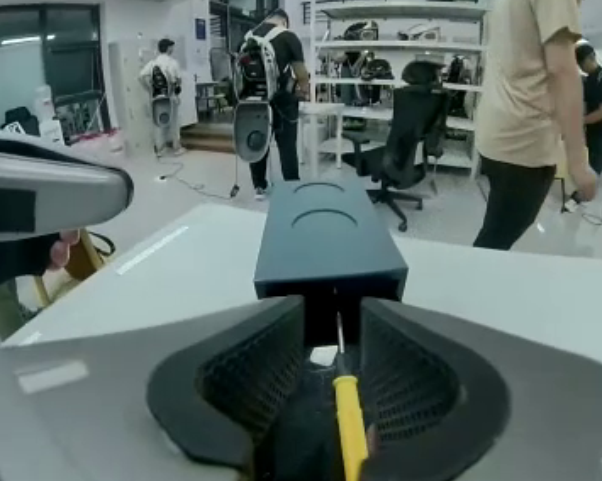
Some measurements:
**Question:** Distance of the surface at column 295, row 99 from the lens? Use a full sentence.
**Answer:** The surface at column 295, row 99 is at a depth of 1.689m.

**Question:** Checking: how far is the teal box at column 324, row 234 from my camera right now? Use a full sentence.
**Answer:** The teal box at column 324, row 234 has a depth from the camera of 0.301m.

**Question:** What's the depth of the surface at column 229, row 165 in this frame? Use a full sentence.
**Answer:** The picture puts the surface at column 229, row 165 at a depth of 3.166m.

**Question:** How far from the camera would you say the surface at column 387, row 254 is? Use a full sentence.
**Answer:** The camera is separated from the surface at column 387, row 254 by 0.260m.

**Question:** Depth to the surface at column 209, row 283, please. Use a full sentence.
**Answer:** The surface at column 209, row 283 lies at roughly 0.346m from the camera.

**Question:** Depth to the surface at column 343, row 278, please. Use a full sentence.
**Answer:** From where the picture was taken, the surface at column 343, row 278 is about 0.241m away.

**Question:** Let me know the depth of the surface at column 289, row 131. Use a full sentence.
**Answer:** The depth at the surface at column 289, row 131 is 1.823m.

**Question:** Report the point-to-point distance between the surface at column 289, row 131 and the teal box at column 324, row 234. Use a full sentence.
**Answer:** distance from the surface at column 289, row 131 to the teal box at column 324, row 234 is roughly 1.731m

